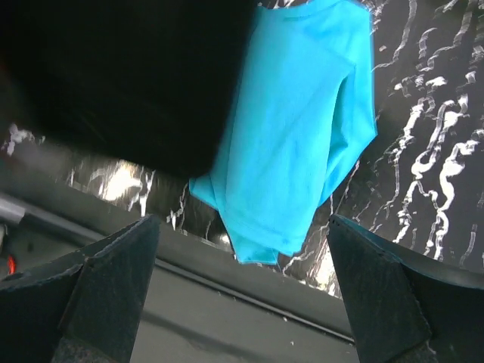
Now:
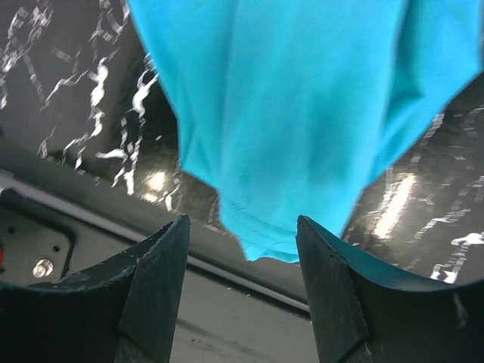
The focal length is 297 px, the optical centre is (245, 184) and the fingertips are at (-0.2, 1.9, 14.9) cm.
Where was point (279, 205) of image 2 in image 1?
[267, 209]
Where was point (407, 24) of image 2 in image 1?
[338, 105]
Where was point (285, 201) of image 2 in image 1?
[272, 206]
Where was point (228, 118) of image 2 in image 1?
[234, 153]
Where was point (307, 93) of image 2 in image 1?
[285, 137]
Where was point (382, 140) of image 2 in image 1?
[327, 173]
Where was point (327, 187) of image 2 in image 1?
[300, 197]
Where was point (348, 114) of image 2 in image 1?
[309, 148]
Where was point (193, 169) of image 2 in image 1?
[200, 192]
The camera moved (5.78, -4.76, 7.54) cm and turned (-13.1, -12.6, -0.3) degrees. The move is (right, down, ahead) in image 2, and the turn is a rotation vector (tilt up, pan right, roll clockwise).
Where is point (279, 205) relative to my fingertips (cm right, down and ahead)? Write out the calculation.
Match in image 1: (267, 209)
Lens distortion: small
Corrected for the turn = (267, 209) rotated by (13.1, 12.6, 0.3) degrees = (336, 140)
Shift in y = 140 − 205 = -65 px
Pixels from centre = 140 − 184 = -44 px
Depth = (focal length × move down − pixels from centre × move ahead) ÷ shift = (297 × (-4.76) − (-44) × 7.54) ÷ (-65) = (-1413.72 − (-331.76)) ÷ (-65) = -1081.96 ÷ (-65) = 16.6 cm
Right of the camera = (x − centre x) × depth ÷ focal length = (279 − 245) × 16.6 ÷ 297 = 1.9 cm
Down from the camera = (y − centre y) × depth ÷ focal length = (205 − 184) × 16.6 ÷ 297 = 1.2 cm
Offset = (right, down, depth) − fingertips = (1.9, 1.2, 16.6) − (-0.2, 1.9, 14.9) = (2.1, -0.7, 1.7) cm
Would the fingertips close on that exact spot? no
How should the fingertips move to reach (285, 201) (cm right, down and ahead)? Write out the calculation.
Match in image 1: (272, 206)
Lens distortion: small
Corrected for the turn = (272, 206) rotated by (13.1, 12.6, 0.3) degrees = (341, 137)
Shift in y = 137 − 201 = -64 px
Pixels from centre = 137 − 184 = -47 px
Depth = (focal length × move down − pixels from centre × move ahead) ÷ shift = (297 × (-4.76) − (-47) × 7.54) ÷ (-64) = (-1413.72 − (-354.38)) ÷ (-64) = -1059.34 ÷ (-64) = 16.6 cm
Right of the camera = (x − centre x) × depth ÷ focal length = (285 − 245) × 16.6 ÷ 297 = 2.2 cm
Down from the camera = (y − centre y) × depth ÷ focal length = (201 − 184) × 16.6 ÷ 297 = 1.0 cm
Offset = (right, down, depth) − fingertips = (2.2, 1.0, 16.6) − (-0.2, 1.9, 14.9) = (2.4, -0.9, 1.7) cm
Would the fingertips close on that exact spot? no
